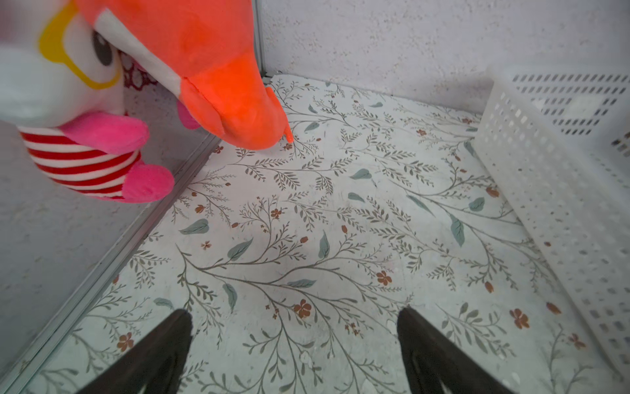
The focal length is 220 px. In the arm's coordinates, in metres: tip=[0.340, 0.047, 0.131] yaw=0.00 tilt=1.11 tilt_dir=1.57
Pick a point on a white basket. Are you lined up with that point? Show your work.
White basket: at (552, 142)
Where the gripper would land if it went straight down: (300, 345)
Offset right in the image ≈ 0.236 m
Offset up in the image ≈ 0.142 m
Image right, in the arm's axes = (cos(yaw), sin(yaw)) = (cos(0.00), sin(0.00)) = (1.000, 0.000)
Image up, in the arm's axes = (-sin(yaw), cos(yaw)) = (0.000, 1.000)
Move = offset right * image right + offset up * image up = 0.236 * (1.000, 0.000) + 0.142 * (0.000, 1.000) = (0.236, 0.142) m
Target = tip + move = (0.340, 0.047) + (0.236, 0.142) = (0.576, 0.189) m
Length of the move = sqrt(0.236^2 + 0.142^2) = 0.275 m
Lined up (within 0.02 m)? 0.275 >= 0.02, so no
